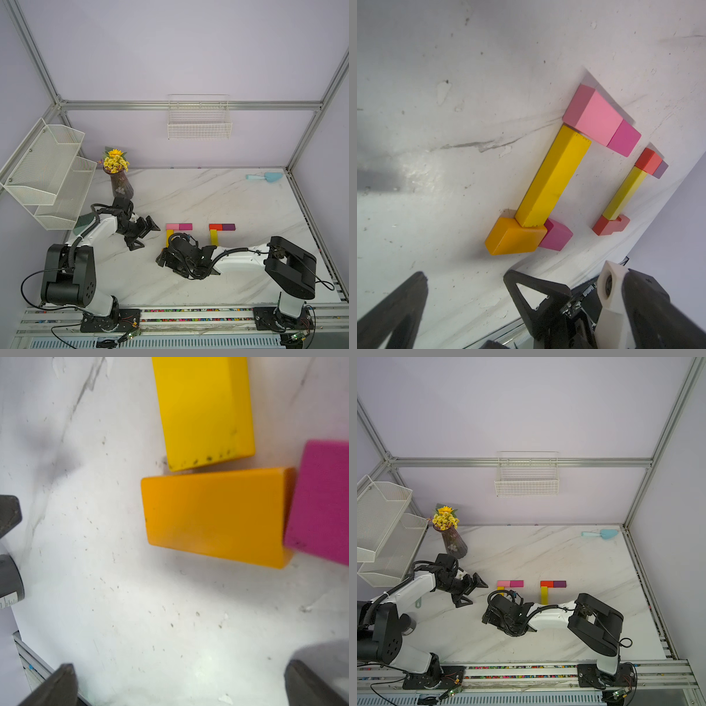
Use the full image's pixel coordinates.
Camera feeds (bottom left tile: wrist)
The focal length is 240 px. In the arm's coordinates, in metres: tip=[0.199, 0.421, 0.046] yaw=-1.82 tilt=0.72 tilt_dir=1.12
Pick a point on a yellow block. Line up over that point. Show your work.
Yellow block: at (203, 396)
Going straight down, the gripper lands at: (221, 633)
Offset right in the image ≈ -0.004 m
Offset up in the image ≈ 0.095 m
Image right, in the arm's axes = (cos(yaw), sin(yaw)) = (cos(-1.82), sin(-1.82)) = (-0.247, -0.969)
Image up, in the arm's axes = (-sin(yaw), cos(yaw)) = (0.969, -0.247)
Move = offset right · image right + offset up · image up = -0.004 · (-0.247, -0.969) + 0.095 · (0.969, -0.247) = (0.093, -0.020) m
Goal = tip + move = (0.199, 0.421) + (0.093, -0.020) = (0.292, 0.401) m
Length of the move = √(0.093² + (-0.020)²) = 0.095 m
Lined up already (within 0.02 m)? 0.095 ≥ 0.02, so no
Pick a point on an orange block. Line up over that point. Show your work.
Orange block: at (214, 517)
Going straight down, the gripper lands at: (221, 633)
Offset right in the image ≈ 0.002 m
Offset up in the image ≈ 0.059 m
Image right, in the arm's axes = (cos(yaw), sin(yaw)) = (cos(-1.82), sin(-1.82)) = (-0.247, -0.969)
Image up, in the arm's axes = (-sin(yaw), cos(yaw)) = (0.969, -0.247)
Move = offset right · image right + offset up · image up = 0.002 · (-0.247, -0.969) + 0.059 · (0.969, -0.247) = (0.057, -0.017) m
Goal = tip + move = (0.199, 0.421) + (0.057, -0.017) = (0.256, 0.404) m
Length of the move = √(0.057² + (-0.017)²) = 0.059 m
Lined up already (within 0.02 m)? 0.059 ≥ 0.02, so no
